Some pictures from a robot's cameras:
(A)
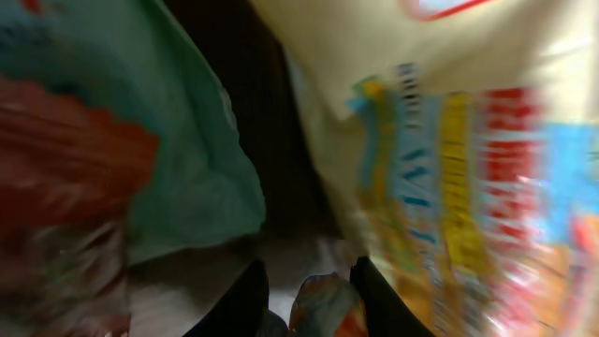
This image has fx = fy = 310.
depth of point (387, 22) About 3.2 inches.
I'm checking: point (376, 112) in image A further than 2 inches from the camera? Yep.
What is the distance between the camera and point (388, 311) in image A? About 2.5 inches.
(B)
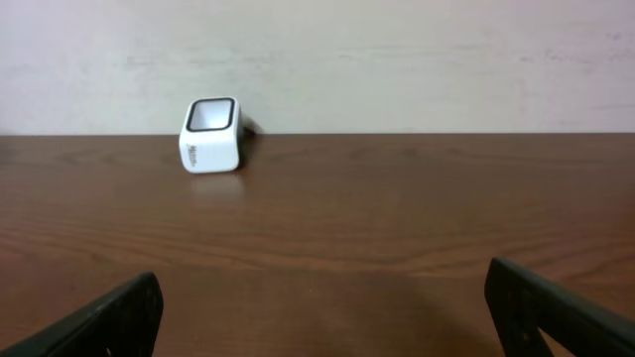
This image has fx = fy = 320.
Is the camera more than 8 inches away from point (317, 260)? Yep.
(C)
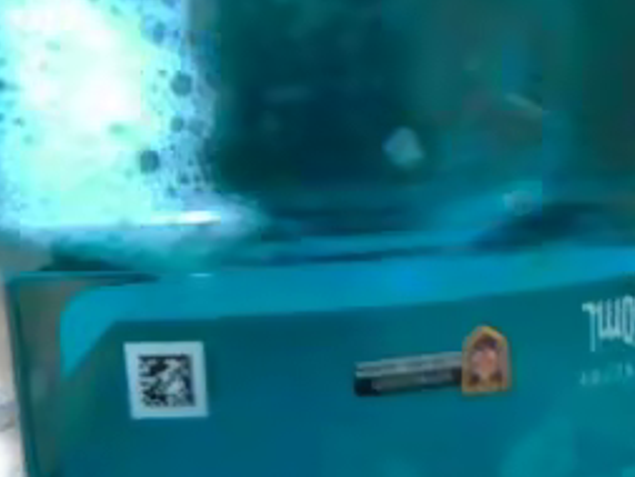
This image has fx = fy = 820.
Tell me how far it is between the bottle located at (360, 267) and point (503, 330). About 0.5 inches.
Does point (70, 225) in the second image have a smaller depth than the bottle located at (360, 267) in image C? Nope.
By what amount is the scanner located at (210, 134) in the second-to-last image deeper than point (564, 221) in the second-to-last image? About 4.4 inches.
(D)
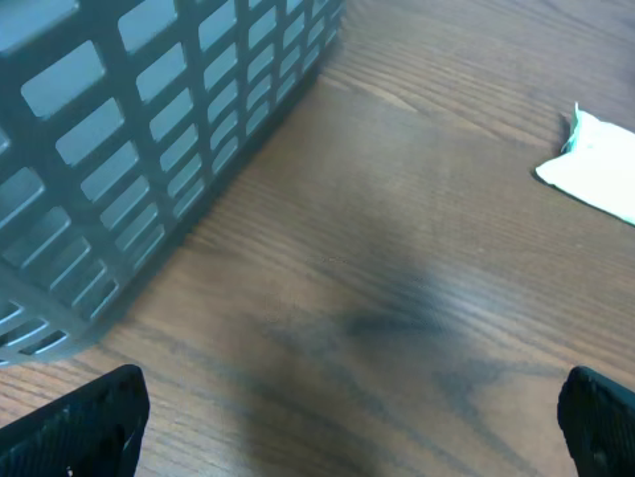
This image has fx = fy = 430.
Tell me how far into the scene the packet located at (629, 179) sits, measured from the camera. About 12.2 inches.
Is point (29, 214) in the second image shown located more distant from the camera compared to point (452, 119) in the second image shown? Nope.
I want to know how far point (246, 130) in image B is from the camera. About 24.7 inches.
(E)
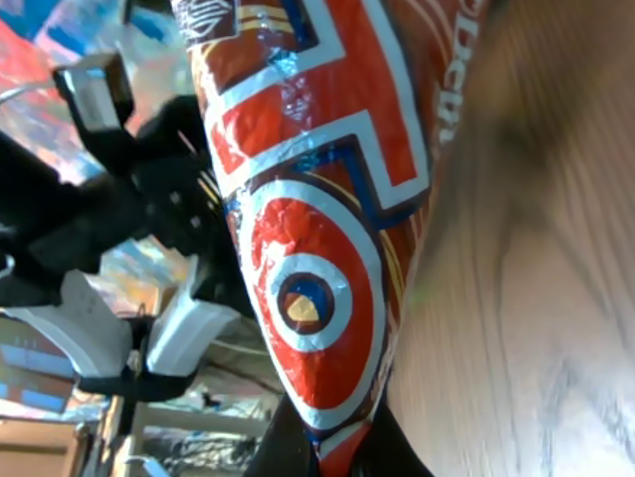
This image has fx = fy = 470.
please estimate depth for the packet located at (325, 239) About 2.6 inches.
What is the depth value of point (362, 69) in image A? About 3.4 inches.
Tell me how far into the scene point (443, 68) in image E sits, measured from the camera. About 3.0 inches.
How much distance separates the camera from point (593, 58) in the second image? About 19.4 inches.
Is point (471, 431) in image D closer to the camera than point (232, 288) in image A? Nope.
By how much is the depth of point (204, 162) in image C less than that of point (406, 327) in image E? 13.1 inches.
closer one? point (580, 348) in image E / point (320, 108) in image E Point (320, 108) in image E.
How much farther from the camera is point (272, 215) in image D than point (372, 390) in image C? 9.5 inches.
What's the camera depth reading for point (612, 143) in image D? About 12.7 inches.
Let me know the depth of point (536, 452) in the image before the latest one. About 9.4 inches.
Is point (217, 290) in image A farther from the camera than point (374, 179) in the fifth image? Yep.
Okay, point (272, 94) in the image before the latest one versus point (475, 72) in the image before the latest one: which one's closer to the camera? Point (272, 94) in the image before the latest one.
